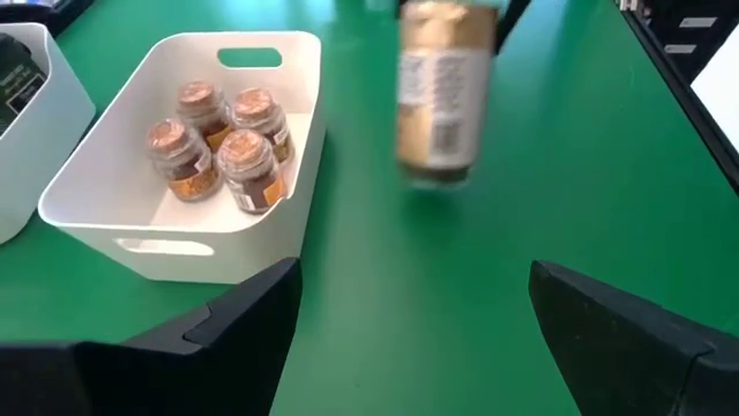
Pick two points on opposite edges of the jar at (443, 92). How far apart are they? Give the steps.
True size ≈ 5.5 cm
Opposite edges: (397, 91), (487, 93)
Apparent size = sqrt((487 - 397)^2 + (93 - 91)^2) = 90 px
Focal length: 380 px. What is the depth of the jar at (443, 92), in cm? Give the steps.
Depth = focal length * true size / apparent size = 380 * 5.5 / 90 = 23.2 cm
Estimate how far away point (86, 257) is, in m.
0.285
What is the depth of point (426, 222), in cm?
28.9
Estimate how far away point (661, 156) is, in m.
0.318
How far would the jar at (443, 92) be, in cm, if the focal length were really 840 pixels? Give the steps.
Depth = focal length * true size / apparent size = 840 * 5.5 / 90 = 51.3 cm
